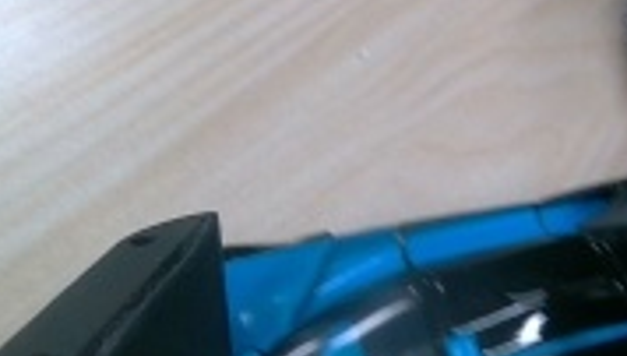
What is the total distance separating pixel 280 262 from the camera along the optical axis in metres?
0.119

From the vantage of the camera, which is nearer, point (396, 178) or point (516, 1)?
point (396, 178)

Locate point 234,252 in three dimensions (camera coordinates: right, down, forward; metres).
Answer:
(-0.012, 0.011, 0.121)

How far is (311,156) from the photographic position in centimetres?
16.4

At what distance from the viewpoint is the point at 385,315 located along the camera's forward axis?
11.3 cm

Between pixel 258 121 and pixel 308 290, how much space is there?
0.197 ft

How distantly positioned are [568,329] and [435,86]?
8.5 cm

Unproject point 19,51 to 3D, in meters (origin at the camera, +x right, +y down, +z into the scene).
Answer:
(-0.063, -0.027, 0.181)

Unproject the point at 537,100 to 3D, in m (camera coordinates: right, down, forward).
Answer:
(0.052, -0.018, 0.173)

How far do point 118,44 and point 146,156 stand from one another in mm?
33

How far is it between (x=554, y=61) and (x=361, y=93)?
0.160 ft

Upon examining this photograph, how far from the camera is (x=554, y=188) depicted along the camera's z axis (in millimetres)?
159

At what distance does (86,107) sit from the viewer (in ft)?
0.563

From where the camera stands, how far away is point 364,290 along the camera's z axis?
11.7 cm

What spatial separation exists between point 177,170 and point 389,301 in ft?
0.210

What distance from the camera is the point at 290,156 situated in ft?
0.538

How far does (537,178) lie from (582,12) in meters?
0.057

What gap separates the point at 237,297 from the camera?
0.386 feet

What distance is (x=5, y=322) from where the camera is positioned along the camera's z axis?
0.143 metres
